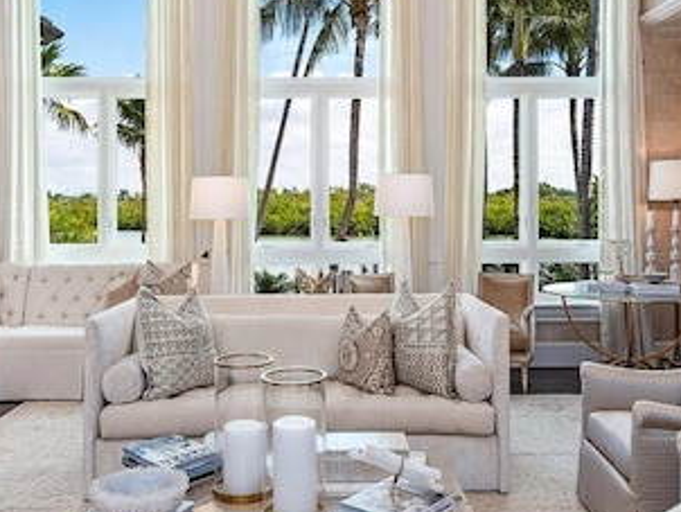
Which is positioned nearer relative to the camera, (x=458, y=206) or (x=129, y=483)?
(x=129, y=483)

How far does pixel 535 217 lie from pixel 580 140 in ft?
2.53

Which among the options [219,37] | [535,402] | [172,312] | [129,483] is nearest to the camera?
[129,483]

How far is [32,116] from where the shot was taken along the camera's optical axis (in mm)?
6285

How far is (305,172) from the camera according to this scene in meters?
6.66

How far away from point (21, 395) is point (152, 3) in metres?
3.17

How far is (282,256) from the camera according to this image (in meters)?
6.64

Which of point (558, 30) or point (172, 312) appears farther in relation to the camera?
point (558, 30)

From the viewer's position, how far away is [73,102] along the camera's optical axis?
6.70m

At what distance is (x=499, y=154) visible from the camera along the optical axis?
6709 millimetres

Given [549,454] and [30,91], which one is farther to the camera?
[30,91]

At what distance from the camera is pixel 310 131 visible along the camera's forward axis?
663 centimetres

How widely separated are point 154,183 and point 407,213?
7.09 ft

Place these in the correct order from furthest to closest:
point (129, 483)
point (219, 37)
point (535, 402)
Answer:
point (219, 37) > point (535, 402) > point (129, 483)

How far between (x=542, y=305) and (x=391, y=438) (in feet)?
12.5

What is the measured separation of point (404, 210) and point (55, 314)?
9.11ft

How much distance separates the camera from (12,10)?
20.4ft

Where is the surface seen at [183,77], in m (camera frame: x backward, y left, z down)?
(-6.19, 1.26, -1.44)

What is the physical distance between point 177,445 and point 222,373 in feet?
1.69

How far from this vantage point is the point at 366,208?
6692mm

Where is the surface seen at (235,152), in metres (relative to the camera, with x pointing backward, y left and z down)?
(-6.23, 0.85, -0.84)

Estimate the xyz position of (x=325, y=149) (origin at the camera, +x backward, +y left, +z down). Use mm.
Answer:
(-6632, 129, -916)

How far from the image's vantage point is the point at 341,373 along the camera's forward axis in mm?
3870
